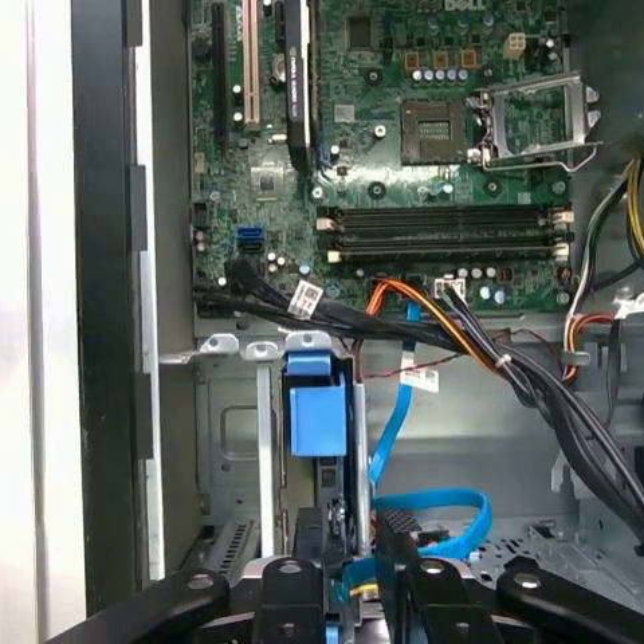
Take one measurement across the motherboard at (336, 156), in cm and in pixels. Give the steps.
Physical size ≈ 22.1 cm
Edges: (193, 156), (537, 156)
Size in the image = 537 - 193 = 344 px
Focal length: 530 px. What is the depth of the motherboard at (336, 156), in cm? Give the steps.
Distance from the camera = focal length * physical size / size in the image = 530 * 22.1 / 344 = 34.0 cm
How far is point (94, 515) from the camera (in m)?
0.19
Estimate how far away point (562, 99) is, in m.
0.34
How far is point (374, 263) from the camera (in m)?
0.34
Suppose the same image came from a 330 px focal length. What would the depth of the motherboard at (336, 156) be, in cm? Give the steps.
Distance from the camera = focal length * physical size / size in the image = 330 * 22.1 / 344 = 21.2 cm
